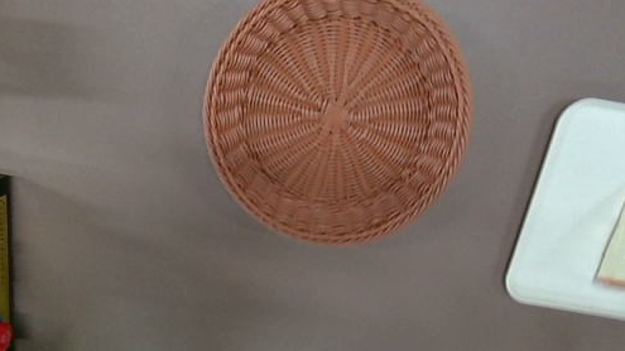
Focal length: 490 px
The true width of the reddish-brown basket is 29 centimeters.
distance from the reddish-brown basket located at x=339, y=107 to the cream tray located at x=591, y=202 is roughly 34 centimeters
